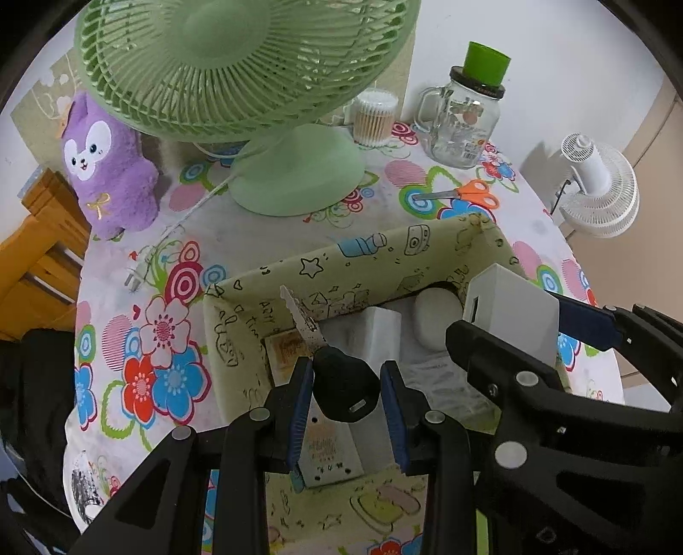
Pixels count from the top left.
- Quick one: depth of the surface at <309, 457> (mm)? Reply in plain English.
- The depth of the surface at <309, 457> is 160 mm.
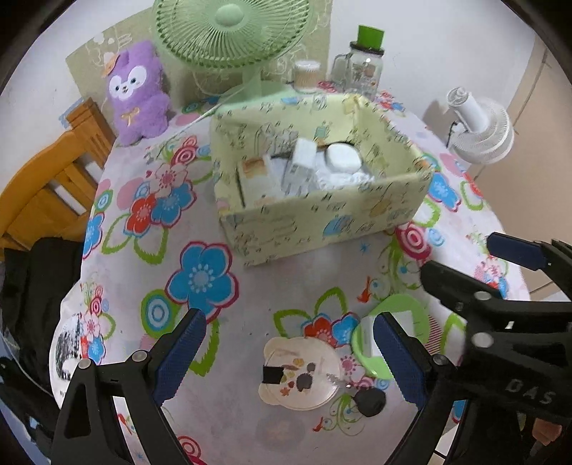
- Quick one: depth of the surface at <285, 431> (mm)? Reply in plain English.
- The depth of the surface at <285, 431> is 159 mm.
